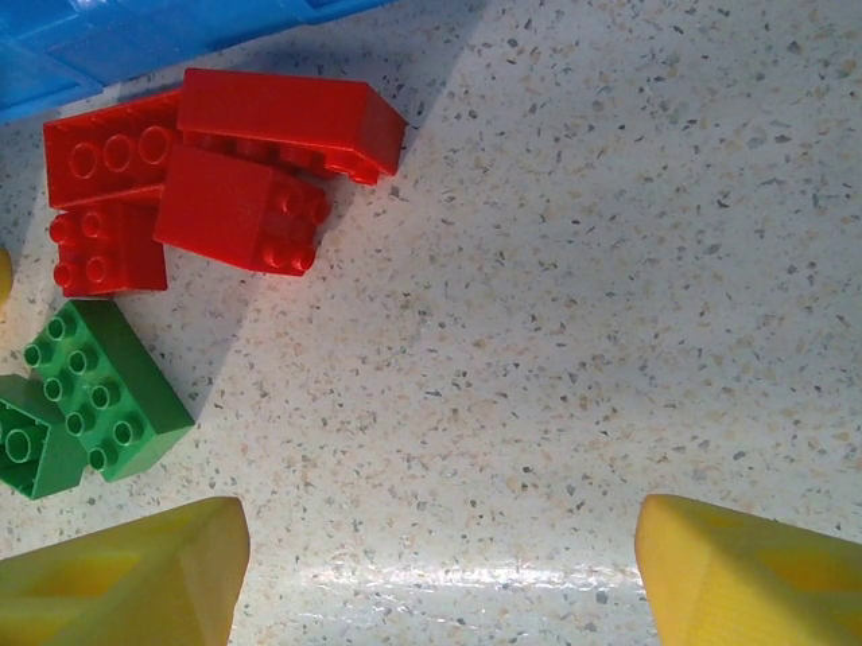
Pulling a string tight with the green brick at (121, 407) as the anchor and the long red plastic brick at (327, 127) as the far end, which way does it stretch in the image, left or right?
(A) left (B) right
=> B
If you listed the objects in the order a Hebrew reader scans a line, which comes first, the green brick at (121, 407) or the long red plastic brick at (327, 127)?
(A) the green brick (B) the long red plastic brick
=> B
